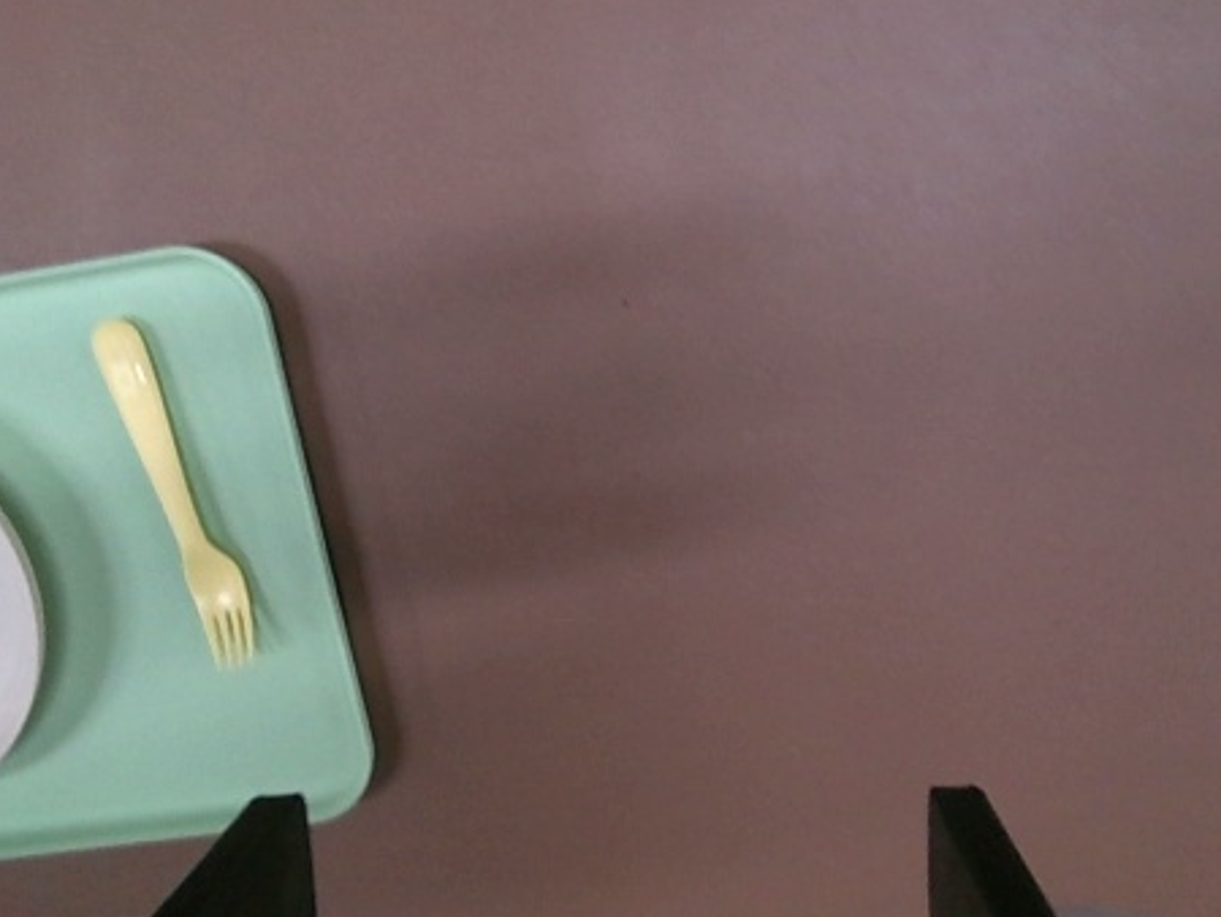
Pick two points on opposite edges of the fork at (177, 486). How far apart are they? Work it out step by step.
Physical span ≈ 16.0 cm
Opposite edges: (112, 321), (245, 659)
Span in the image = √((245 − 112)² + (659 − 321)²) = 363 px
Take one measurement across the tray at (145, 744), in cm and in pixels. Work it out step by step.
Physical span ≈ 27.1 cm
Opposite edges: (29, 276), (98, 844)
Span in the image = √((98 − 29)² + (844 − 276)²) = 572 px
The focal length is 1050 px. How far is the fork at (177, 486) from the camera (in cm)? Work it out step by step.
Depth = focal length × physical span / span in the image = 1050 × 16.0 / 363 = 46.3 cm
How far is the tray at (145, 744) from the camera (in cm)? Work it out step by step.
Depth = focal length × physical span / span in the image = 1050 × 27.1 / 572 = 49.7 cm
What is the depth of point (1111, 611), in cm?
45.5
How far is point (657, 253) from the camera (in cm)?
43.1
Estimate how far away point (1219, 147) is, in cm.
41.1
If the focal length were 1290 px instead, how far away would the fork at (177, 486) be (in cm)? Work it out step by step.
Depth = focal length × physical span / span in the image = 1290 × 16.0 / 363 = 56.9 cm
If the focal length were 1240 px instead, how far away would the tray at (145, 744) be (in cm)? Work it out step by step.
Depth = focal length × physical span / span in the image = 1240 × 27.1 / 572 = 58.7 cm
